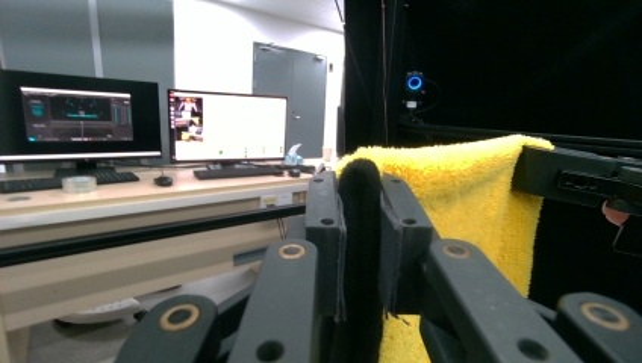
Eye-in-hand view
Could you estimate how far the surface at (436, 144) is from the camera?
I'd say 55.0 inches.
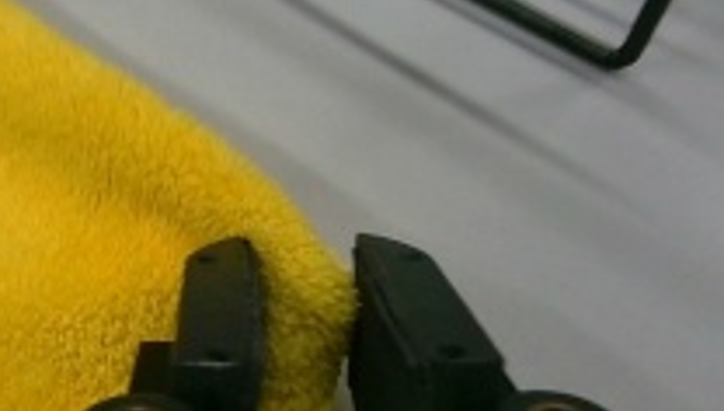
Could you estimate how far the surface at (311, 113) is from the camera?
I'd say 6.1 inches.
